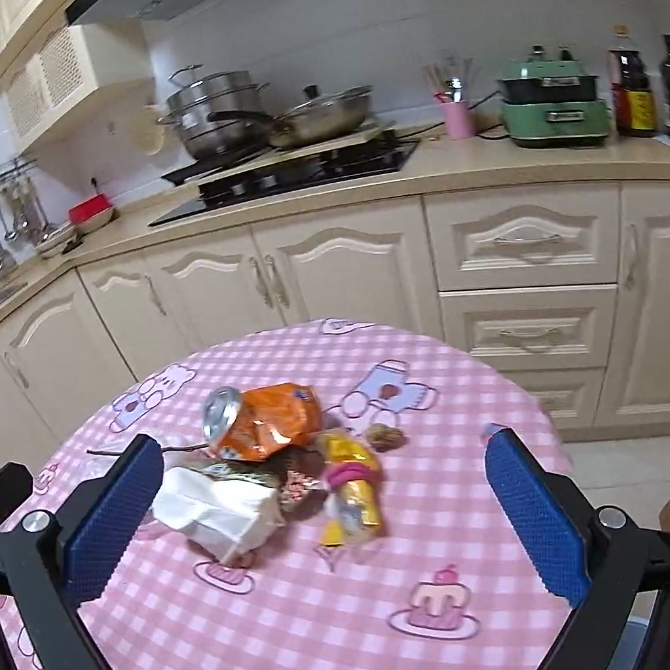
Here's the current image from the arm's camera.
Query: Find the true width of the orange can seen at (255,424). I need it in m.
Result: I'd put it at 0.094 m.
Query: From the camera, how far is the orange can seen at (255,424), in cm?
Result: 31.3 cm or so.
